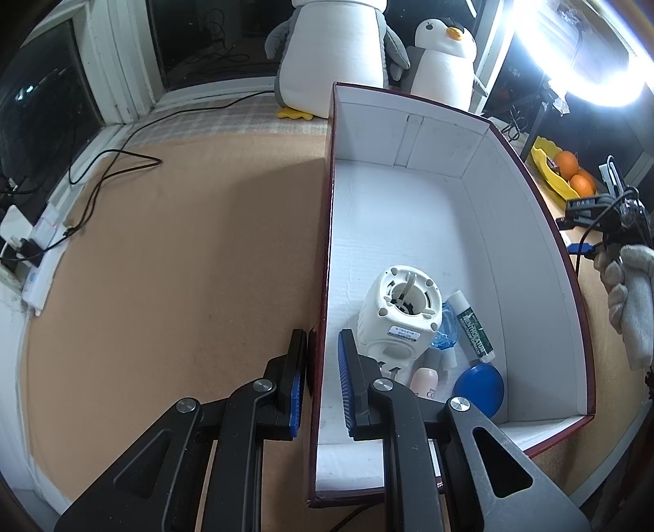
Question: Let me check the distance from the spot at pixel [307, 87] to the spot at pixel [507, 235]. Report lengths in centimetres. Return JSON.
Answer: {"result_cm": 32.3}

Question: Guess how far the spot at pixel [307, 87] is from the lens. Report lengths in centimetres. Return JSON.
Answer: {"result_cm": 29.3}

Question: Of the spot at pixel [242, 97] and the spot at pixel [487, 279], which has the smaller depth? Return JSON.
Answer: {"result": "spot at pixel [487, 279]"}

